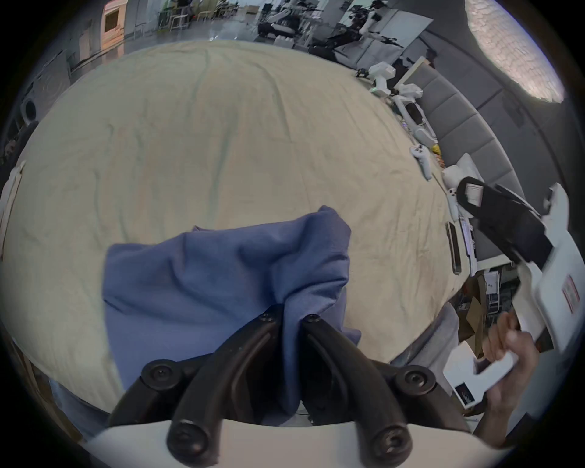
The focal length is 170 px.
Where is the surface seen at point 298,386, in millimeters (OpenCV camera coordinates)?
(3, 91, 77)

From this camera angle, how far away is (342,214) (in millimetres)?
237

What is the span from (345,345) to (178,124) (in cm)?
31.5

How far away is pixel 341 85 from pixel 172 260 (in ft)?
2.293

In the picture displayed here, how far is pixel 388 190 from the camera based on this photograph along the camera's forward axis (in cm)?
30.6

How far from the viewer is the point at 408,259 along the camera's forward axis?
0.882ft

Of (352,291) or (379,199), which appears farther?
(379,199)

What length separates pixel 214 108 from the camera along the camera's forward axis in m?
0.218

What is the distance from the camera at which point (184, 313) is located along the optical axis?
128mm

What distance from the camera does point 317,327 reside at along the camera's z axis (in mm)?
78

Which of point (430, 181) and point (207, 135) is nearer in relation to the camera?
point (207, 135)

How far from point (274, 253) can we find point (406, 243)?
10.72 inches

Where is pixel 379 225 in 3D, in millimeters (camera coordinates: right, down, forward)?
(142, -15, 261)

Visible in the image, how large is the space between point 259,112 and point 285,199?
180mm

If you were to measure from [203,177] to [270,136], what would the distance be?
122mm

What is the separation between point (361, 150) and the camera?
315mm

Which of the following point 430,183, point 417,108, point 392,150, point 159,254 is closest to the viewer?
point 159,254

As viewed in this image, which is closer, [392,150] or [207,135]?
[207,135]

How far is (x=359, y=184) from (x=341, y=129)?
14.4cm

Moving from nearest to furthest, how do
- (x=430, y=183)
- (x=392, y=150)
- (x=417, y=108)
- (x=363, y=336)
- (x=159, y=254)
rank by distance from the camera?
(x=159, y=254) → (x=363, y=336) → (x=392, y=150) → (x=430, y=183) → (x=417, y=108)

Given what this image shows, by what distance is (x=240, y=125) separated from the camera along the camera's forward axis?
0.734 feet

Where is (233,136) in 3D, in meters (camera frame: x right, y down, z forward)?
(-0.086, -0.141, 0.212)

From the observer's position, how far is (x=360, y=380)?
1.68 inches
